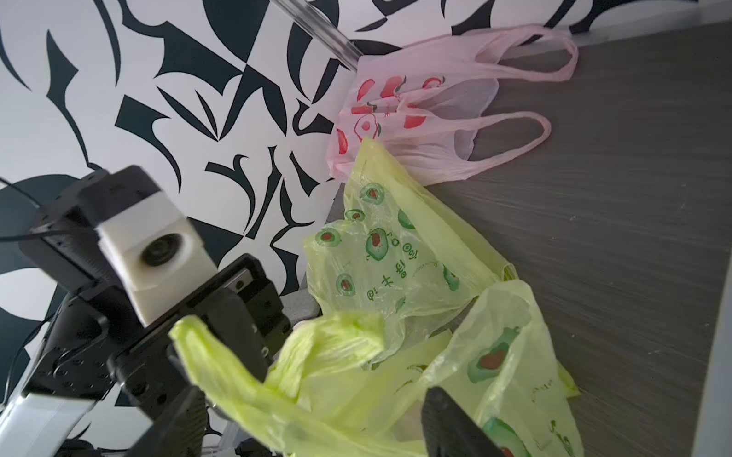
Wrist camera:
Pick the farther one: the spot at (110,131) or the spot at (372,68).
Answer: The spot at (372,68)
Is the spot at (627,261) more distant from the camera than 67 centimetres?
Answer: Nope
How far away from the viewer does the spot at (165,206) sit? A rough figure will do. Spell it out.
Answer: Thirteen centimetres
Is the spot at (406,282) out past 22 centimetres from the camera?
Answer: Yep
